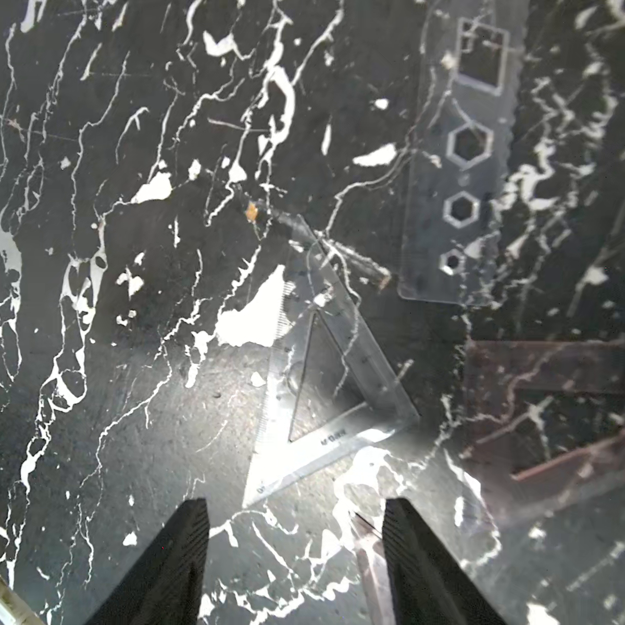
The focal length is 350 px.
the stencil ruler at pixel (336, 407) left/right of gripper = right
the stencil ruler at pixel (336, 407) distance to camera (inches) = 5.7
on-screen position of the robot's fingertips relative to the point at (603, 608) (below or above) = above
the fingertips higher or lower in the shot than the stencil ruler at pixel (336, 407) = lower
